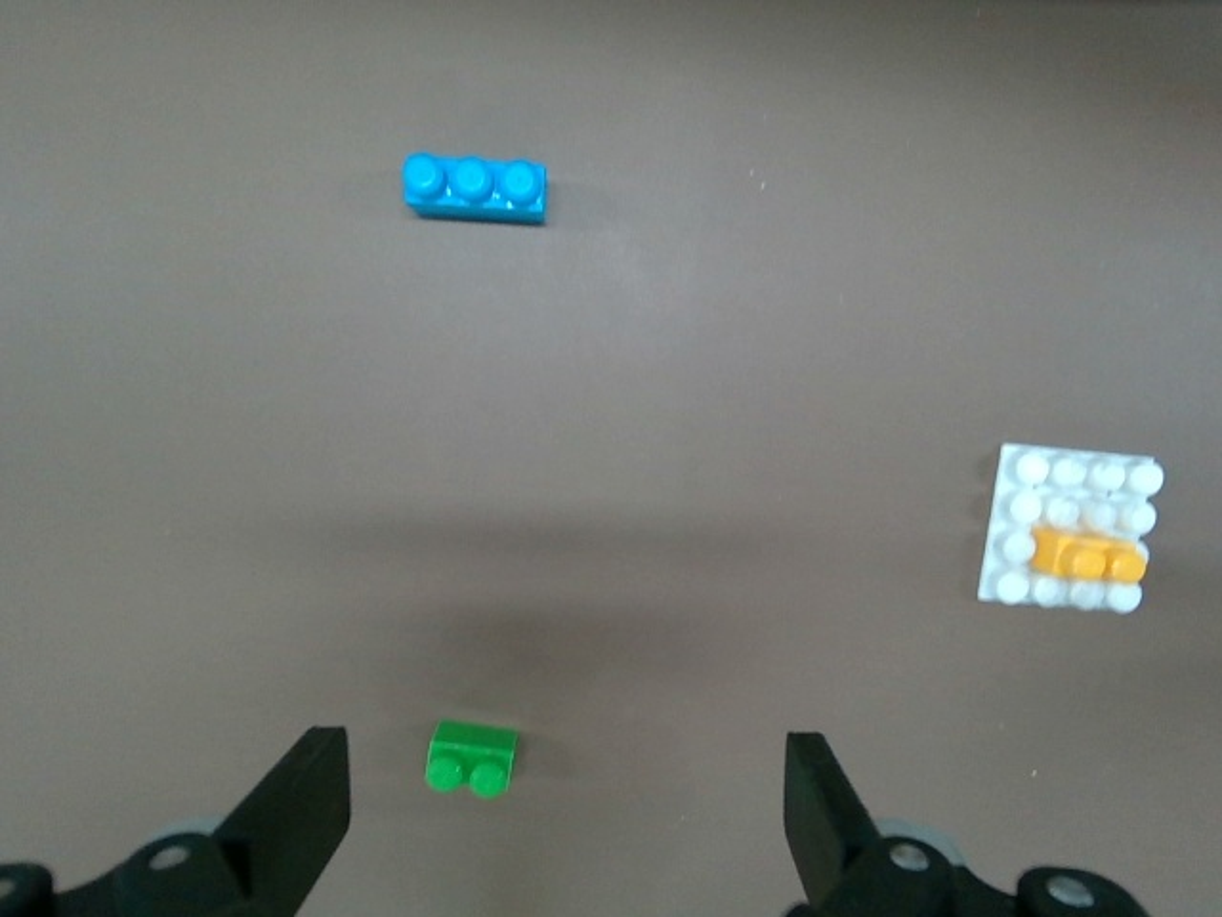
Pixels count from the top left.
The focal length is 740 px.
Measure the green brick at 468,753 for me, longest side. Measure in centimeters.
My estimate is 6.3 centimeters.

Can you estimate how long the blue brick at 451,190 is (centimeters)?
I'd say 9.2 centimeters.

Depth to the green brick at 468,753, please. Measure in centimeters.
I'd estimate 54.9 centimeters.

How wide is the blue brick at 451,190 from the gripper's point of view (centimeters)?
Best guess: 4.2 centimeters.

